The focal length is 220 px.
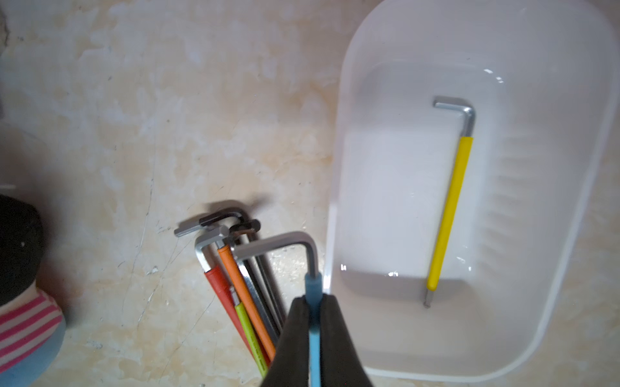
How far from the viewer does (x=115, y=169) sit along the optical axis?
20.9 cm

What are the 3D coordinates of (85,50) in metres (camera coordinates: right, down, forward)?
(-0.197, -0.115, 0.190)

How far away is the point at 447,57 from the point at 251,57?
0.552 feet

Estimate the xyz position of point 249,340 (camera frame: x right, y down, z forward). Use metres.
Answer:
(-0.063, 0.144, 0.226)

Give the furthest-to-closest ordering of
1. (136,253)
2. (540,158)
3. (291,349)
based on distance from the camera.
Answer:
(136,253) > (540,158) > (291,349)

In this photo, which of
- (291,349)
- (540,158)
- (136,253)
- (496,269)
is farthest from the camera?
(136,253)

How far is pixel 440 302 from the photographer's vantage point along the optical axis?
0.220 metres

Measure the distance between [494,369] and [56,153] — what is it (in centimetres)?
41.8

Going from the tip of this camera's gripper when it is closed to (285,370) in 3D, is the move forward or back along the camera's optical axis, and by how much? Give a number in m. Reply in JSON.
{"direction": "back", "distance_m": 0.035}

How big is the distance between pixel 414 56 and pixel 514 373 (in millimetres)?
338

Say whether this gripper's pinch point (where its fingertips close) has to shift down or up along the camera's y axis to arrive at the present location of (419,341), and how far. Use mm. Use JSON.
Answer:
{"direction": "down", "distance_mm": 74}

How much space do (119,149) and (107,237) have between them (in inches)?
3.43

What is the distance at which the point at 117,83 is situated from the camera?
0.640 feet

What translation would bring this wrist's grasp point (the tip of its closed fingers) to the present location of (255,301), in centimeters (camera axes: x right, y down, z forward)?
(-5.7, 5.5, 12.9)

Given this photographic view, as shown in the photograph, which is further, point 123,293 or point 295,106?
point 123,293

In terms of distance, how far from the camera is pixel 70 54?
19.1 cm

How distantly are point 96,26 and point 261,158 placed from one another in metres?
0.174

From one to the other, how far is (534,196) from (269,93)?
230 millimetres

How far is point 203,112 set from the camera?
0.199 metres

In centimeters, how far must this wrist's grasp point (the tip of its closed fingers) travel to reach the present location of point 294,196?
12.6

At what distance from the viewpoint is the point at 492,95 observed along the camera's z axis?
0.190 meters

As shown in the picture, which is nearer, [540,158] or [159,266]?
[540,158]

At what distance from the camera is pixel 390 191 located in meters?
0.207

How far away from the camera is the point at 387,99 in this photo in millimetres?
192

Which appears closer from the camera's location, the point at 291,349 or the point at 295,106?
the point at 291,349

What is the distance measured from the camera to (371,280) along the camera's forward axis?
0.224 meters

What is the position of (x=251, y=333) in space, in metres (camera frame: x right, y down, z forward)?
(-0.061, 0.138, 0.226)
